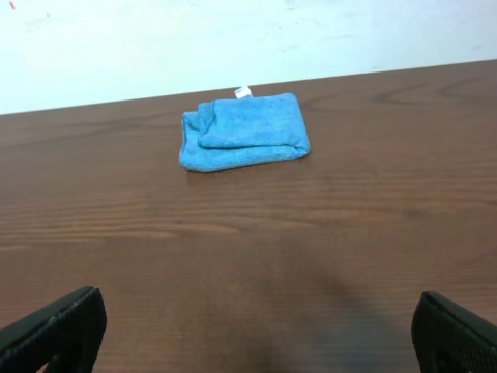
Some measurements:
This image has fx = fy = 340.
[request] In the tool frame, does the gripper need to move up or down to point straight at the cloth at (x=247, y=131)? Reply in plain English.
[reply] Move the gripper down.
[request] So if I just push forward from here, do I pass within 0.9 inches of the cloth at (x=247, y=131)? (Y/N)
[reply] N.
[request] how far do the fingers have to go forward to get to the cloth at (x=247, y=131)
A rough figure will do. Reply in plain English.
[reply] 13 inches ahead.
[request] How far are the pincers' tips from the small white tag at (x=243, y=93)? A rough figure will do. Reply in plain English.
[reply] I estimate 17 inches.
